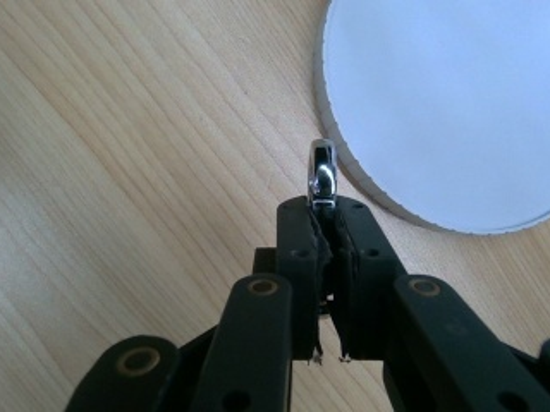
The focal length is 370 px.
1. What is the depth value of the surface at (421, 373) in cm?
The surface at (421, 373) is at a depth of 5.9 centimeters.
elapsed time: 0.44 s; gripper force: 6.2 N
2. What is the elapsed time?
0.44 s
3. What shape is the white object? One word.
Round
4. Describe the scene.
A black robotic gripper reaches in from the bottom of the view, holding a small, shiny metal object between its jaws. A flat white disc-like object lies at the upper right, partly out of frame. Beneath them is a surface with a light wood grain.
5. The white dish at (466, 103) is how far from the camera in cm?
From the look of it, the white dish at (466, 103) is 18.9 centimeters from the camera.
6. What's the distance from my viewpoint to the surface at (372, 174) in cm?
From the viewpoint of this photo, the surface at (372, 174) is 17.7 centimeters away.
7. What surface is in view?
Light wood-grain surface
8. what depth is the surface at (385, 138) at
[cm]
Seen from the camera, the surface at (385, 138) lies at a depth of 18.0 centimeters.
